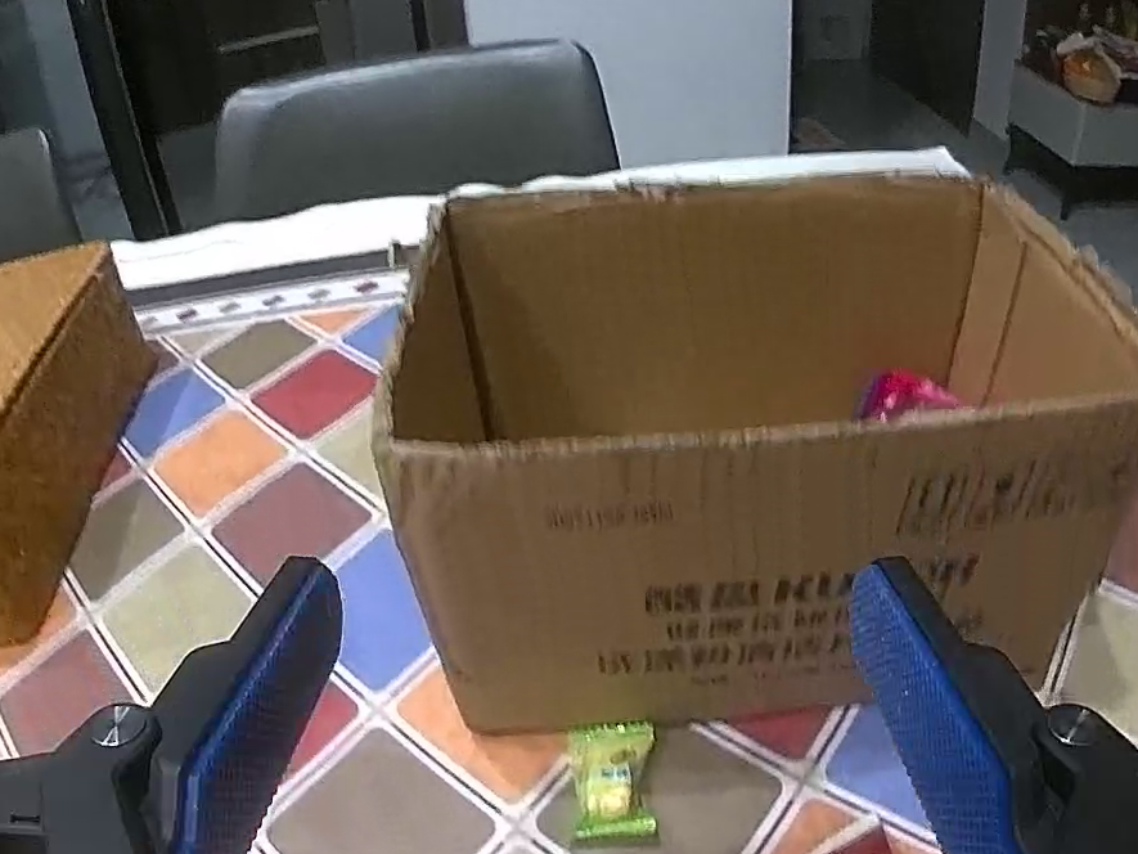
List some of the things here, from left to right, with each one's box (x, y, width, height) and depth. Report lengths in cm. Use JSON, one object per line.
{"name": "gray chair", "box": [216, 40, 403, 180], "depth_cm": 68.5}
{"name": "green candy packet", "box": [568, 723, 90, 121], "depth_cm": 25.3}
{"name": "red candy packet", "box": [858, 370, 104, 52], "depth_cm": 33.7}

